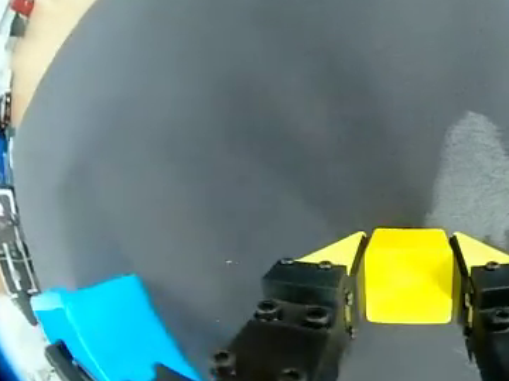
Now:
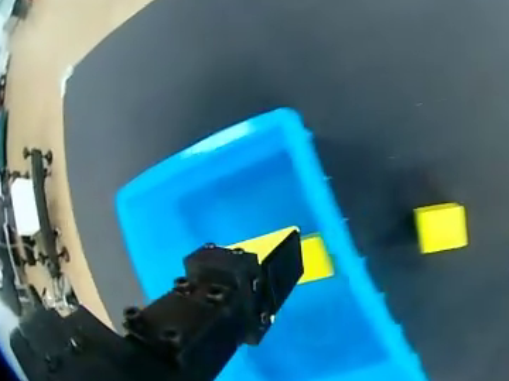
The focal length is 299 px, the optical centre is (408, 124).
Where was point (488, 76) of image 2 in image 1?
[332, 221]
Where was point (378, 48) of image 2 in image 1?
[168, 168]
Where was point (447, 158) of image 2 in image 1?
hidden
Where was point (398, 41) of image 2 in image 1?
[188, 155]
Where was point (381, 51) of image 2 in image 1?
[171, 173]
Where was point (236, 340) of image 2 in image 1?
on the gripper
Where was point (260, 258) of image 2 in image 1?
on the gripper
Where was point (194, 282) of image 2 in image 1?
on the gripper
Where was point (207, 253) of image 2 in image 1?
on the gripper
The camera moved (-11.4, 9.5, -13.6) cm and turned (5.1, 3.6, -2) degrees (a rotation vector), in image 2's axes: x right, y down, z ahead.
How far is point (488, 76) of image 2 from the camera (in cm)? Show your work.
Match in image 1: (332, 221)
Lens distortion: too large to triangulate
Depth ≈ 25.5 cm
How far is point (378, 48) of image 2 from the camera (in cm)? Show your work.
Match in image 1: (168, 168)
Lens distortion: too large to triangulate
Depth ≈ 24.9 cm
